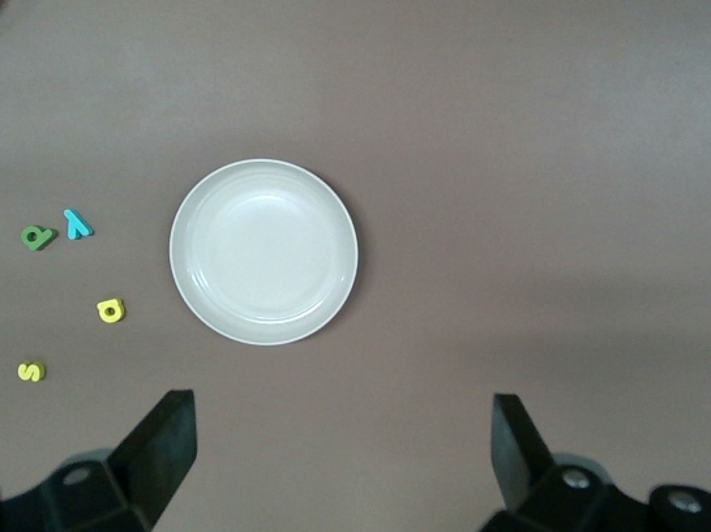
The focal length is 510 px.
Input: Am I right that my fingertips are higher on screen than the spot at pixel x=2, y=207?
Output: no
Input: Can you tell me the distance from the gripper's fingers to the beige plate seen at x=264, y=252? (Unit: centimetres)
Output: 40.3
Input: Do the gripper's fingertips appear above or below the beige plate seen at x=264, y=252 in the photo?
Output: below
